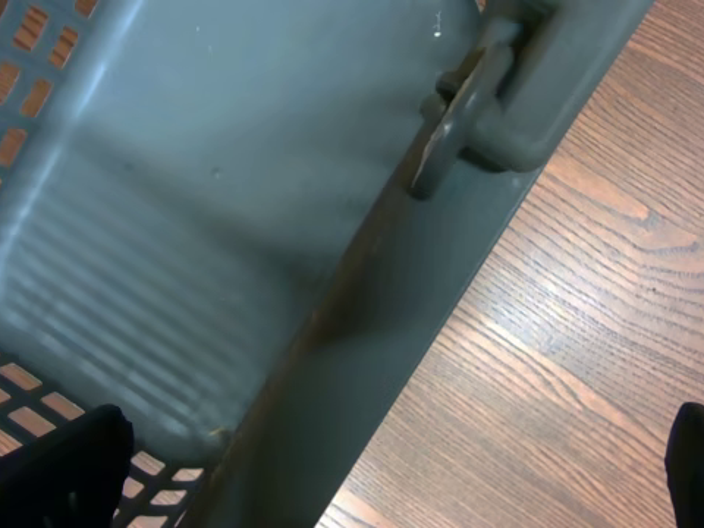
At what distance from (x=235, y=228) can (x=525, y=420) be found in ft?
0.79

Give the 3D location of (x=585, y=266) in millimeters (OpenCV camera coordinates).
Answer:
(160, 2, 315)

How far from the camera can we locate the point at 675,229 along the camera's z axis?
305 millimetres

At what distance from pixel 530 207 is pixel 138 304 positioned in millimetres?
280

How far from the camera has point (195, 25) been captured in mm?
324

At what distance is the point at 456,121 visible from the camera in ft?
0.22

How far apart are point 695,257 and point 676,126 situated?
0.290 ft

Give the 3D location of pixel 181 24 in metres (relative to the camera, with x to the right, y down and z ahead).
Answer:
(-0.114, -0.161, 0.325)

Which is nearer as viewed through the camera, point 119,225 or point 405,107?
point 405,107

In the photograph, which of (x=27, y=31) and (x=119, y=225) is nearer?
(x=27, y=31)

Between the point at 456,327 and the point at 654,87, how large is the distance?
21.0 cm

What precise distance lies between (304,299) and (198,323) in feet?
0.25

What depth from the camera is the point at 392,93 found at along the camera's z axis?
31.0 centimetres

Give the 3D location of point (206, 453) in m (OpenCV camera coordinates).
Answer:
(-0.103, 0.135, 0.344)

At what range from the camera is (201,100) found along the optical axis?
0.33m

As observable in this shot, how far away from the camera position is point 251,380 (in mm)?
335

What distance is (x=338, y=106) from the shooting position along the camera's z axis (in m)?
0.32

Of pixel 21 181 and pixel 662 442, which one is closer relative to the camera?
pixel 662 442

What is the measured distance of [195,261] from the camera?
33.4 centimetres

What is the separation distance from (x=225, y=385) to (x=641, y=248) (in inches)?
11.85

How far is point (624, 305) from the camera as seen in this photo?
0.31 metres
